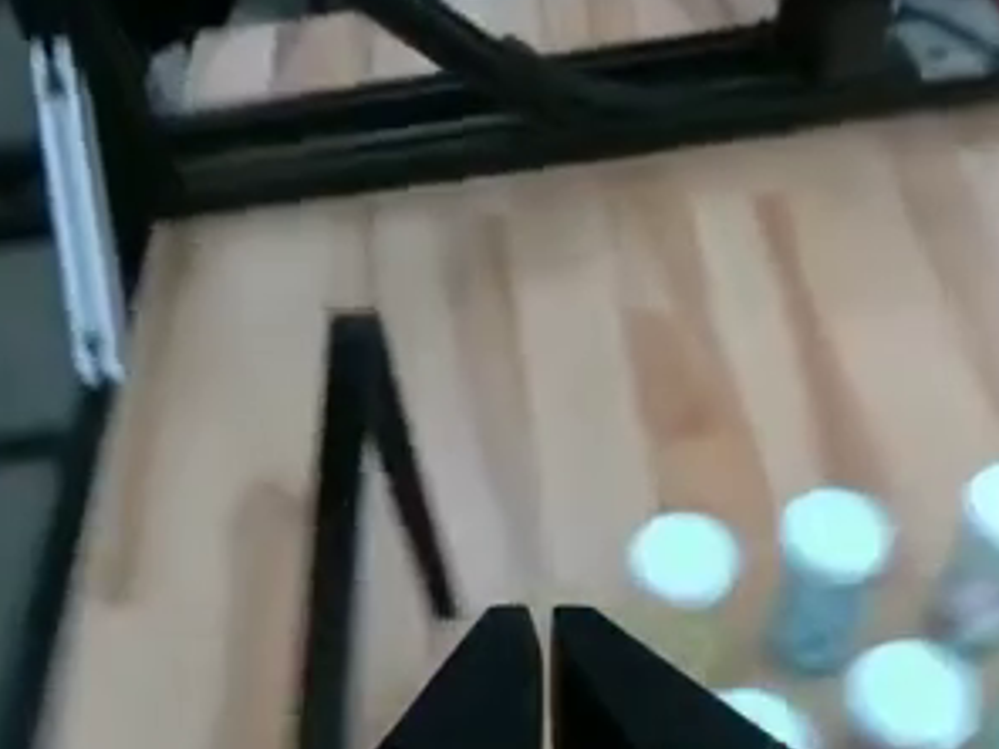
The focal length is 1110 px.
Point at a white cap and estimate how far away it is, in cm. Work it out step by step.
Location: (909, 683)
Edges: (848, 698), (977, 698)
Apparent span = 977 - 848 = 129 px
Actual span ≈ 2.8 cm
Depth = focal length × actual span / apparent span = 1110 × 2.8 / 129 = 24.1 cm
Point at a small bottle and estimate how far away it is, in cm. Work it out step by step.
Location: (835, 524)
Edges: (784, 577), (872, 587)
Apparent span = √((872 - 784)² + (587 - 577)²) = 89 px
Actual span ≈ 2.2 cm
Depth = focal length × actual span / apparent span = 1110 × 2.2 / 89 = 27.4 cm
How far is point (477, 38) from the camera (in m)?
0.517
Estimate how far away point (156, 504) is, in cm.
46.0
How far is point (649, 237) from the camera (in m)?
0.519
